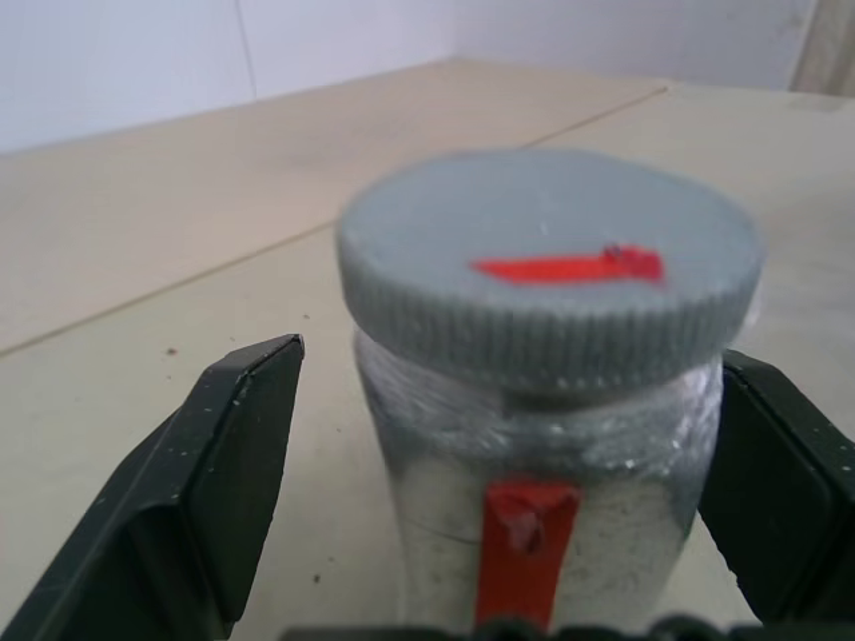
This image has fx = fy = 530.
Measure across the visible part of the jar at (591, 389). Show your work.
True size ≈ 4.4 cm
Opposite edges: (365, 393), (720, 387)
Apparent size = sqrt((720 - 365)^2 + (393 - 387)^2) = 355 px
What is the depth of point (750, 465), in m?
0.072
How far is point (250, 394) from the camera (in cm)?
7.3
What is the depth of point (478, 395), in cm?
6.1
